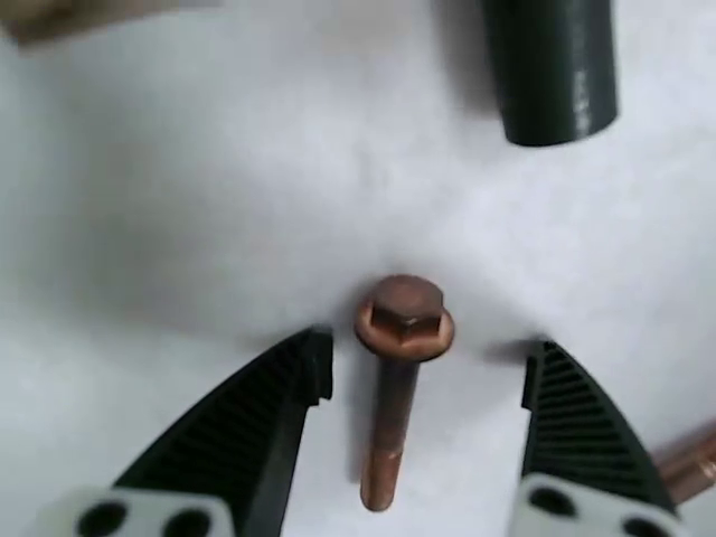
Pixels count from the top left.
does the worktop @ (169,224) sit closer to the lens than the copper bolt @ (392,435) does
Yes.
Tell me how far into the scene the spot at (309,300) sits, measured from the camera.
Depth: 0.121 m.
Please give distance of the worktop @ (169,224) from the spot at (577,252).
Close to 0.090 m.
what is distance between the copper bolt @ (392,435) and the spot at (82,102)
It's about 0.105 m.
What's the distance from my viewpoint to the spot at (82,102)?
It's roughly 0.096 m from the lens.
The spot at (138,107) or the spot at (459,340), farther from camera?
The farther one is the spot at (459,340).
